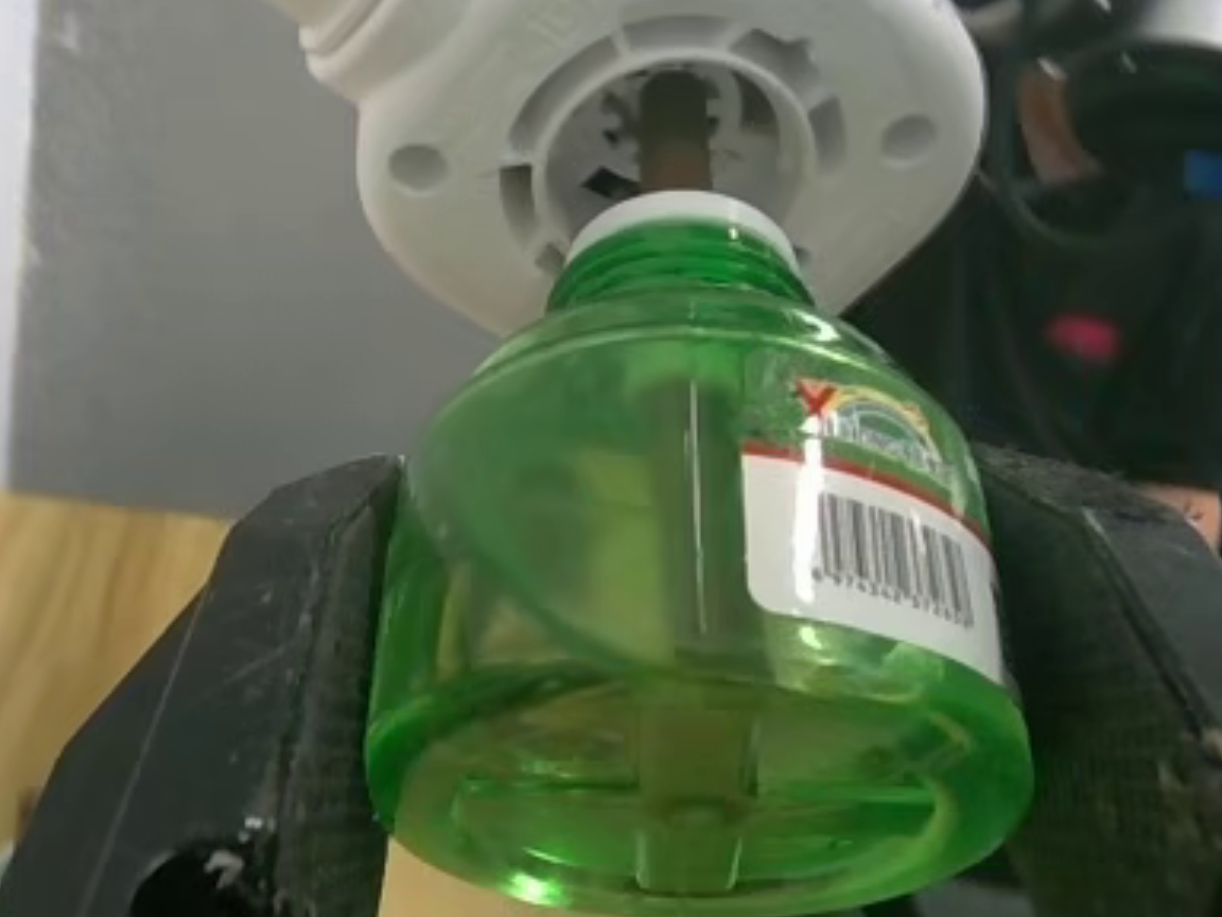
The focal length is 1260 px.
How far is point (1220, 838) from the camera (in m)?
0.060
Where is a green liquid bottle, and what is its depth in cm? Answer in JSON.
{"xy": [695, 581], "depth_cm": 6.7}
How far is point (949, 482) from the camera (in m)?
0.078
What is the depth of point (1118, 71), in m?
0.304
